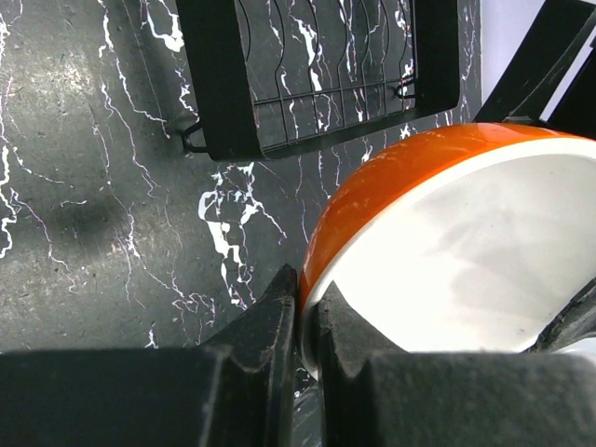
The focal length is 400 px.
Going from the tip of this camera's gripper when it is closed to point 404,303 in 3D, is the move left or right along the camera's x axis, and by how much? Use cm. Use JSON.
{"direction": "right", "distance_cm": 3.9}

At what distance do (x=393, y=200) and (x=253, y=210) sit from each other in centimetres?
23.0

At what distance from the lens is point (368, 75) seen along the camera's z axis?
40.8cm

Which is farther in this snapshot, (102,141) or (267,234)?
(267,234)

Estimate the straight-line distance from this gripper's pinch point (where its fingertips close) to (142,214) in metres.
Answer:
0.15

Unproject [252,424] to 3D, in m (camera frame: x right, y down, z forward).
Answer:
(-0.006, 0.026, 0.052)

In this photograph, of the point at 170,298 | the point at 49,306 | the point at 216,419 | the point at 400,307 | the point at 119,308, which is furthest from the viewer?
the point at 170,298

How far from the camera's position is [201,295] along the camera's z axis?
29.1 centimetres

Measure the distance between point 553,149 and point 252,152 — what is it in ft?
0.51

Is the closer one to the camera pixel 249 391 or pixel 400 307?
pixel 249 391

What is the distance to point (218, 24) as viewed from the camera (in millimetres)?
209

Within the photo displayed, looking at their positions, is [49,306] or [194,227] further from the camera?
[194,227]

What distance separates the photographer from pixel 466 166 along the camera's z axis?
92 millimetres

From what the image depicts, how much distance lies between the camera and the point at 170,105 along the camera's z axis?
0.852 feet

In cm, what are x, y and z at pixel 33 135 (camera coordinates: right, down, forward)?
(-13.4, -4.5, 20.8)

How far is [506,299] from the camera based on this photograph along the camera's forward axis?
15.8cm

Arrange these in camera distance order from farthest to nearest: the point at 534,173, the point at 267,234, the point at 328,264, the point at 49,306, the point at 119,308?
1. the point at 267,234
2. the point at 119,308
3. the point at 49,306
4. the point at 534,173
5. the point at 328,264

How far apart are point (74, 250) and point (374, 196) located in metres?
0.19

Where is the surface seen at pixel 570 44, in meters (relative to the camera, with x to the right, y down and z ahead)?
(0.115, -0.076, 0.164)

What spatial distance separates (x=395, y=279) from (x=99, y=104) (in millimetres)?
189

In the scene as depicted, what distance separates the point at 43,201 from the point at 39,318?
0.06 meters

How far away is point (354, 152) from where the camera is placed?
0.40m

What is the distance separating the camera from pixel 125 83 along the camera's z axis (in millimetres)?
238

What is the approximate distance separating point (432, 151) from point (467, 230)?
5.8cm

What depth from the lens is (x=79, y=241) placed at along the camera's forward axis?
0.23 meters

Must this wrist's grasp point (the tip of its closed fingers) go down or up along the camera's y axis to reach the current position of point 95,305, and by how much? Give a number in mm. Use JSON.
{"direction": "down", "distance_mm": 29}

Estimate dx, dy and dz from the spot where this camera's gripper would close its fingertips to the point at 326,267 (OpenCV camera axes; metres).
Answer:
(0.004, -0.008, -0.046)
